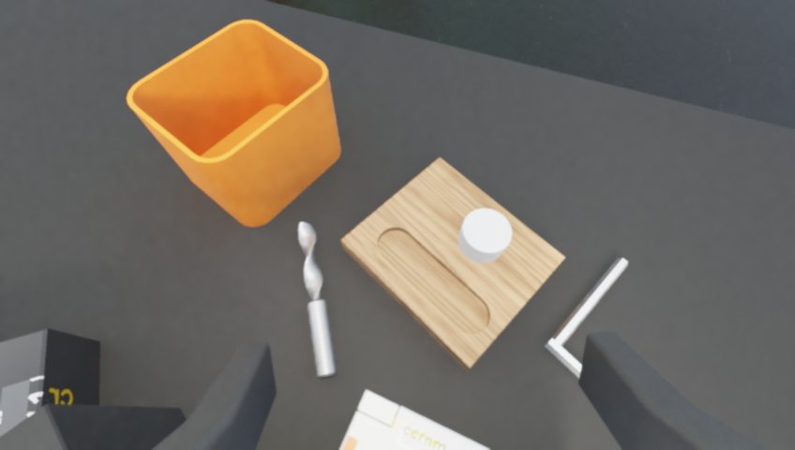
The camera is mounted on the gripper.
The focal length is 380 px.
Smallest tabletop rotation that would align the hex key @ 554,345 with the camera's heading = 43 deg
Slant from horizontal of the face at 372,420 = 0 deg
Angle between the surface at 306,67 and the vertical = 0 deg
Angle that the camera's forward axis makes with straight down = 27 deg
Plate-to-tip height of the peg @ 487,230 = 0.5 in
